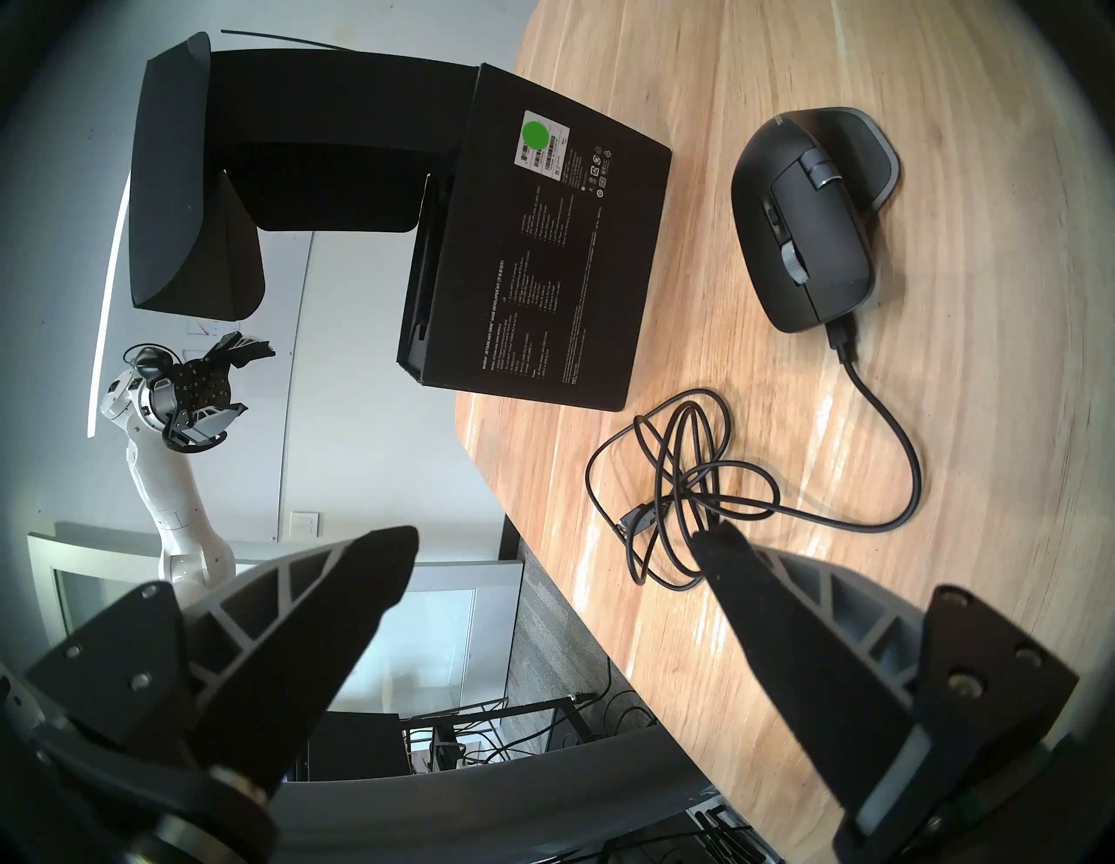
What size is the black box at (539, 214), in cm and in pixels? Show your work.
Physical span: about 20.7 cm
Edges: (506, 395), (562, 96)
Span in pixels = sqrt((562 - 506)^2 + (395 - 96)^2) = 304 px
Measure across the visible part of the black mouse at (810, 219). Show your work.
Physical span: about 6.2 cm
Edges: (736, 227), (872, 214)
Span in pixels = sqrt((872 - 736)^2 + (227 - 214)^2) = 137 px
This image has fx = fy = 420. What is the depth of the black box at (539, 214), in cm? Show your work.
Depth = focal length * physical span / span in pixels = 420 * 20.7 / 304 = 28.6 cm
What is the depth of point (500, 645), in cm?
234.9
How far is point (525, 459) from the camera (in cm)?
49.8
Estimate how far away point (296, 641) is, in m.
0.065
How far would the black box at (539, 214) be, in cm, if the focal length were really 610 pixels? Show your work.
Depth = focal length * physical span / span in pixels = 610 * 20.7 / 304 = 41.5 cm
